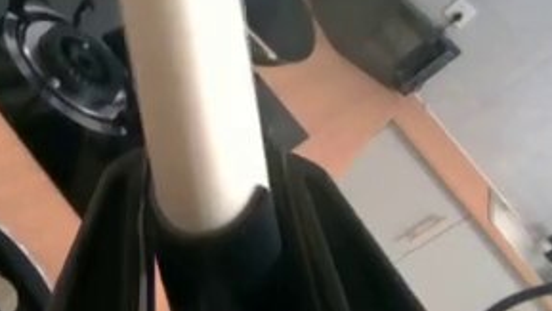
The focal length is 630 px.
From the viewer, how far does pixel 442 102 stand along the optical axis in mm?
2356

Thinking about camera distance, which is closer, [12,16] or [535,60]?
[12,16]

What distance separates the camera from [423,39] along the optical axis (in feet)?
7.094

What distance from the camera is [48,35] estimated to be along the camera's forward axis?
71.4 cm

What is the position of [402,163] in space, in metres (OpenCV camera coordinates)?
(0.395, 0.028, 2.122)

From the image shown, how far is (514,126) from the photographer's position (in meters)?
2.300

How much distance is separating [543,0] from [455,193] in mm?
688

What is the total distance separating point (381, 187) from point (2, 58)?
1.632 metres

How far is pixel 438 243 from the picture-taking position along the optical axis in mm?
2132

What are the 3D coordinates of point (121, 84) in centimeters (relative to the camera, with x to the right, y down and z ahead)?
(-19.8, -9.0, 77.9)

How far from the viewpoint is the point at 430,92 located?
2.361 metres

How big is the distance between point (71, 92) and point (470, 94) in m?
1.844

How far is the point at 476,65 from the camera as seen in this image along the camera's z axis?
7.553 ft

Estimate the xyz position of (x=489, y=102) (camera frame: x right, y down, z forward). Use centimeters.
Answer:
(71.8, -17.9, 231.1)

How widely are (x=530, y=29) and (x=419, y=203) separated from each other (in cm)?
67.8

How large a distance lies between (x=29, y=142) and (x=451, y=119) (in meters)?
1.936

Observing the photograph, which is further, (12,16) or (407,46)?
(407,46)

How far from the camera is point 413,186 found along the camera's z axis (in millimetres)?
2129

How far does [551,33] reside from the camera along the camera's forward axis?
2.218m

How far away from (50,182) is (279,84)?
2.448ft
